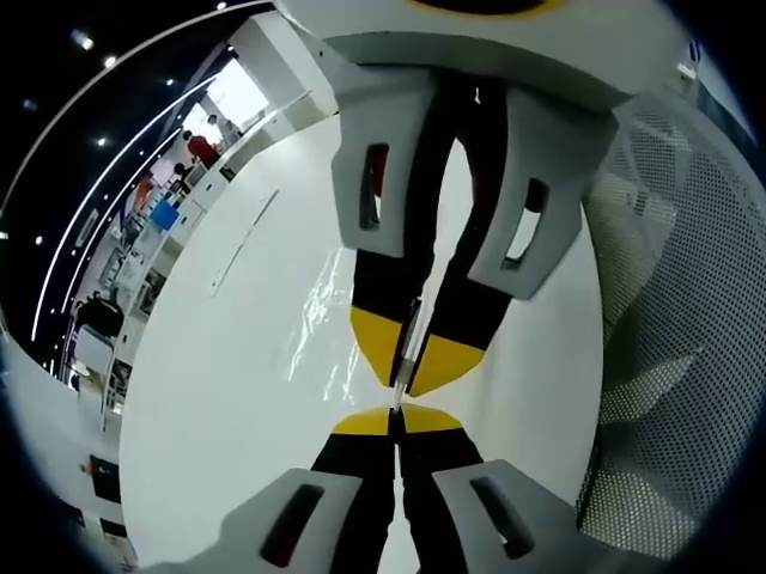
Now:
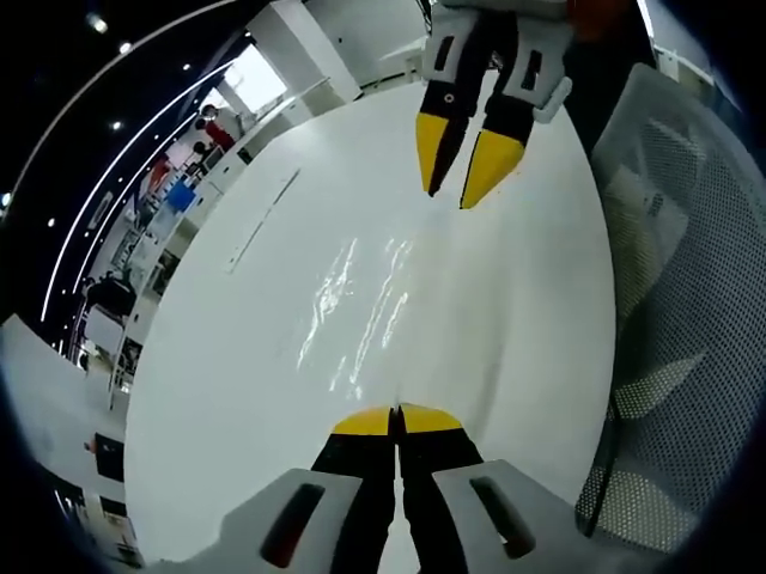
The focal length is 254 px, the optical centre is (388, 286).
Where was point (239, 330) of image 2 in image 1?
[229, 346]
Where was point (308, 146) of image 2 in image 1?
[289, 161]
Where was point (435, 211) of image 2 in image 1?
hidden
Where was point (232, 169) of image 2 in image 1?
[215, 186]
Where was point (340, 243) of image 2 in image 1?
[325, 255]
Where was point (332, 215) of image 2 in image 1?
[315, 228]
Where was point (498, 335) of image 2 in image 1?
hidden
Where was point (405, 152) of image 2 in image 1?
hidden
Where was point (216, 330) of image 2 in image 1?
[205, 347]
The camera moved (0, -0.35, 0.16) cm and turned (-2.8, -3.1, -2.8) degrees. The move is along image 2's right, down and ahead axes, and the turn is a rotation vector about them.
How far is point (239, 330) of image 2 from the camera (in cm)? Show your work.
Same point in image 1: (229, 346)
Lens distortion: too large to triangulate
Depth: about 33.3 cm
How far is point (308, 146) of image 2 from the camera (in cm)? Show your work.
Same point in image 1: (289, 161)
Lens distortion: too large to triangulate
Depth: about 63.6 cm
